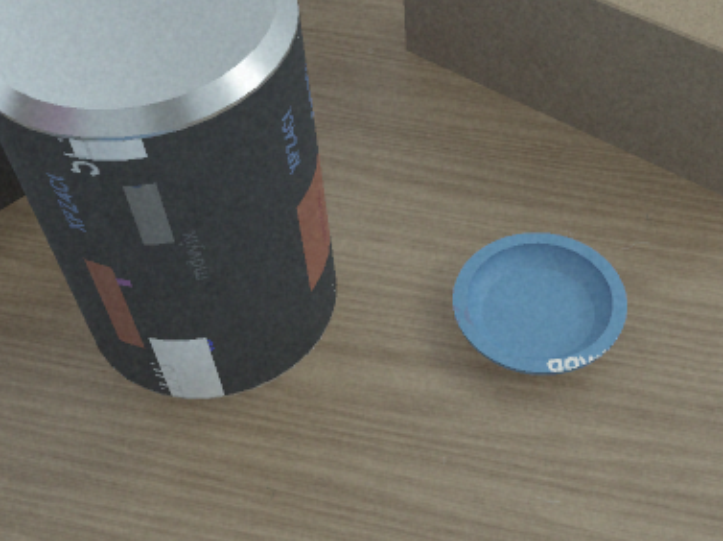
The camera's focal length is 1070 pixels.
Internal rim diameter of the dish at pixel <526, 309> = 0.04 m
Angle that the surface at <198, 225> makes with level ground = 90°
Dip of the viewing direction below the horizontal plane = 51°
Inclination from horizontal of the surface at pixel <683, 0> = 0°
